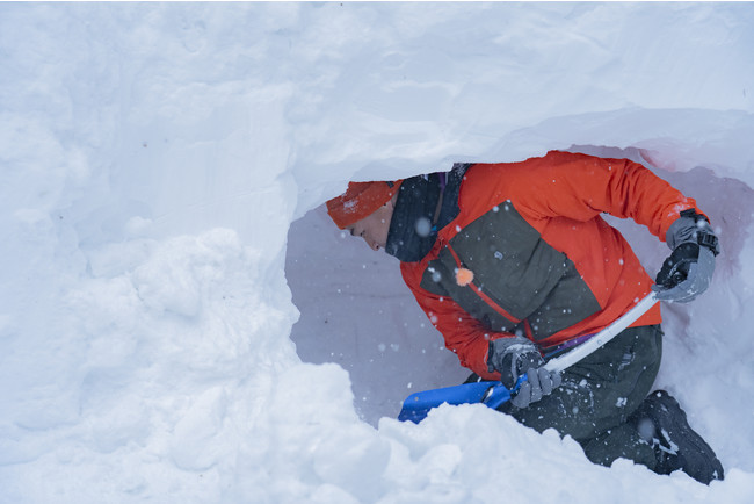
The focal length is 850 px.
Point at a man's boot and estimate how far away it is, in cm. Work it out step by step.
Pixel: (675, 439)
Edge pixels: (643, 402), (710, 481)
Span in the image = √((710 − 643)² + (481 − 402)²) = 104 px
Actual span ≈ 28.4 cm
Depth = focal length × actual span / span in the image = 850 × 28.4 / 104 = 232.1 cm
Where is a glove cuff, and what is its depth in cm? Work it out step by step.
Pixel: (693, 231)
Edge pixels: (671, 225), (718, 239)
Span in the image = √((718 − 671)² + (239 − 225)²) = 49 px
Actual span ≈ 11.8 cm
Depth = focal length × actual span / span in the image = 850 × 11.8 / 49 = 204.7 cm
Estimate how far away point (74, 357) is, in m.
1.532
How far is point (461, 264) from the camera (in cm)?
230.5
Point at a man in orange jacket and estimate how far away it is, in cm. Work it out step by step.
Pixel: (550, 290)
Edge pixels: (352, 182), (720, 465)
Span in the image = √((720 − 352)² + (465 − 182)²) = 464 px
Actual span ≈ 124.9 cm
Depth = focal length × actual span / span in the image = 850 × 124.9 / 464 = 228.8 cm
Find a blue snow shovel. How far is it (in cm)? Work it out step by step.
Pixel: (498, 388)
Edge pixels: (400, 420), (655, 302)
Span in the image = √((655 − 400)² + (420 − 302)²) = 281 px
Actual span ≈ 74.9 cm
Depth = focal length × actual span / span in the image = 850 × 74.9 / 281 = 226.6 cm
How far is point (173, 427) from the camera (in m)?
1.529
